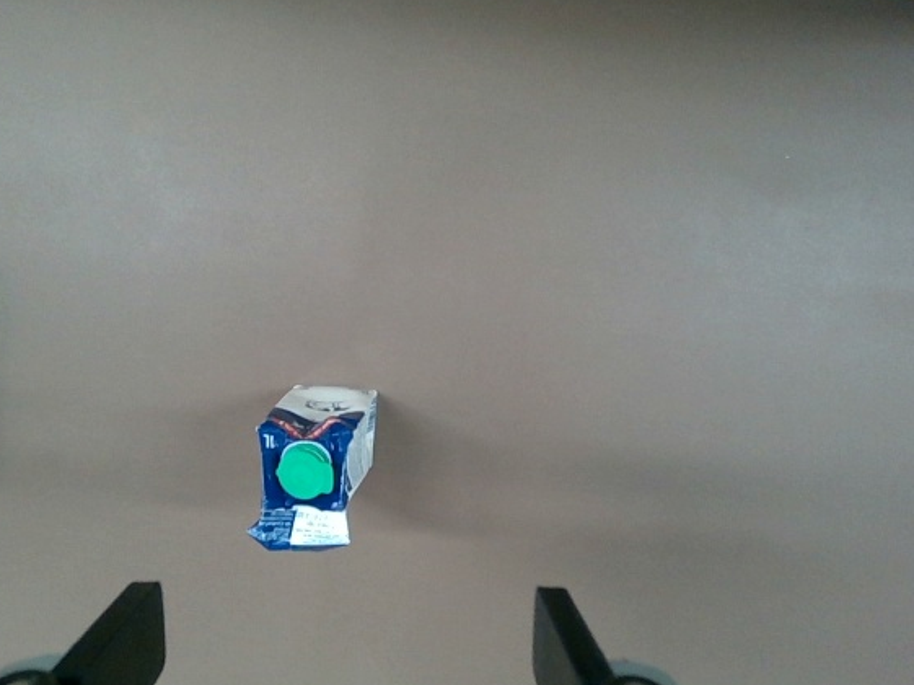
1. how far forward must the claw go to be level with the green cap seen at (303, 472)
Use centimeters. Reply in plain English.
Depth-wise, along the approach, the green cap seen at (303, 472) lies in front of the fingers by 24.1 centimeters.
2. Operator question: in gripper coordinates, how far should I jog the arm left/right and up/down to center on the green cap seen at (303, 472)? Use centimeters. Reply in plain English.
Aligning the claw with the green cap seen at (303, 472) in the gripper frame takes 4.7 centimeters left and 3.2 centimeters down.
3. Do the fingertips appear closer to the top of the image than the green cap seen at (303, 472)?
No.
